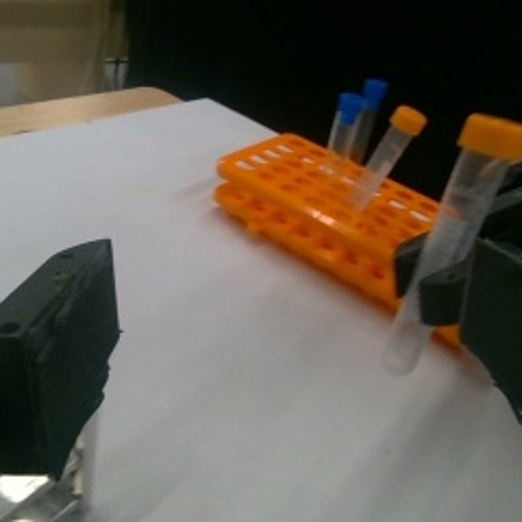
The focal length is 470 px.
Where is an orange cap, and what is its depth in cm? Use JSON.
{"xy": [496, 135], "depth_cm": 15.5}
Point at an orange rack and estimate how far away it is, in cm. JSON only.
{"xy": [281, 192], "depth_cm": 36.3}
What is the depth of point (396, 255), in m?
0.196
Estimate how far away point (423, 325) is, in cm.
19.2
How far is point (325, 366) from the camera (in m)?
0.293
